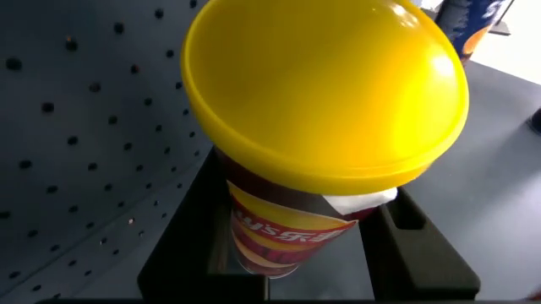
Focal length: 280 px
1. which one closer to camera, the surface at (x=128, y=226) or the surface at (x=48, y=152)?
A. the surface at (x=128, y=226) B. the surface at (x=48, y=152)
B.
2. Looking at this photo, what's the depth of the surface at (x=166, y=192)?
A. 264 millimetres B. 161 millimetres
A.
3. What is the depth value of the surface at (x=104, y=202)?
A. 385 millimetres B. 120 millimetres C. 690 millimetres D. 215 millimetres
D.
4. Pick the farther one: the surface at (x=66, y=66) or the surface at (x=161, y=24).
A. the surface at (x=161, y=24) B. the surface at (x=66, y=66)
A.
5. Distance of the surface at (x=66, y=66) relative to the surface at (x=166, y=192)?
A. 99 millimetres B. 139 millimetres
B.
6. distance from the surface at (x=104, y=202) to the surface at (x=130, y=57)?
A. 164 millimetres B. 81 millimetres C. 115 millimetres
C.
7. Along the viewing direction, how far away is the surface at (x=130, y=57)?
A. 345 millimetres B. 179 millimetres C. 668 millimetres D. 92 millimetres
B.
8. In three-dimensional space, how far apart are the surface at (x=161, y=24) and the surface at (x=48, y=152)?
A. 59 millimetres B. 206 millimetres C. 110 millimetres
C.
